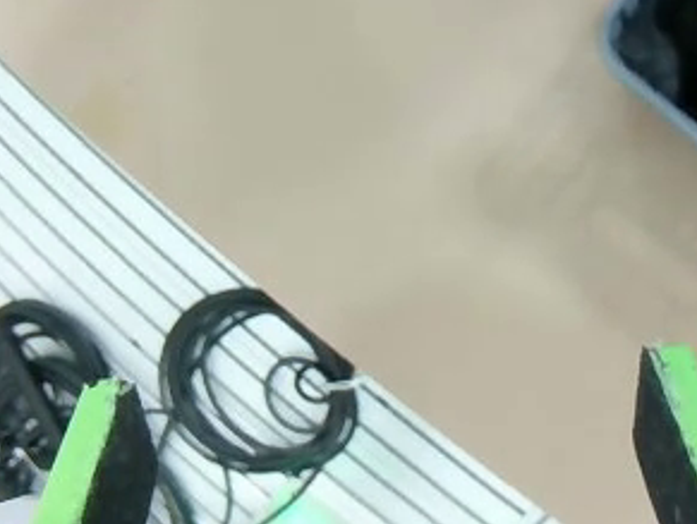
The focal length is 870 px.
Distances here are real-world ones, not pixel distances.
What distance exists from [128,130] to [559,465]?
0.376 m

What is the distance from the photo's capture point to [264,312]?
0.743 meters

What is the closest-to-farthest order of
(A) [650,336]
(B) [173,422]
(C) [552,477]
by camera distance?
1. (A) [650,336]
2. (C) [552,477]
3. (B) [173,422]

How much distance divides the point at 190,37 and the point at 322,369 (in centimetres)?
30.3

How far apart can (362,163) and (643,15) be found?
0.656 ft

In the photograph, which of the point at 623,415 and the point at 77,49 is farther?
the point at 77,49

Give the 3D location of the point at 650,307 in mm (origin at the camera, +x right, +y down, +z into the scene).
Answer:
(189, 31, 529)

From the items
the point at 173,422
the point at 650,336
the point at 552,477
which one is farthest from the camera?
the point at 173,422

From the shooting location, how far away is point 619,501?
561mm

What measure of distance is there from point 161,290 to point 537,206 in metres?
0.385

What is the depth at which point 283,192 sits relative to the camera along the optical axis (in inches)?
22.70

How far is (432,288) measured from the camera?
56.3 centimetres

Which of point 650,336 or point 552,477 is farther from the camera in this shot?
point 552,477

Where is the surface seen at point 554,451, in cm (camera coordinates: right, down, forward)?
(13.5, 12.9, 56.5)

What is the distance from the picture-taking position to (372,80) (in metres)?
0.545

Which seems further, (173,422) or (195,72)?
(173,422)

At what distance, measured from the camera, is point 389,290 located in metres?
0.571

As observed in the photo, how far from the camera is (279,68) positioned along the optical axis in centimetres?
56.0

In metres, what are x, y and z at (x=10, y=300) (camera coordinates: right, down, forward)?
(-0.338, 0.044, 0.832)

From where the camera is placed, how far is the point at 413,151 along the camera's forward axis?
548 mm

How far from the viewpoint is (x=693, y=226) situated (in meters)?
0.511

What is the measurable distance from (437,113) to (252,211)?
14.2cm

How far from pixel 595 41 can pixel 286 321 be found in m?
0.363
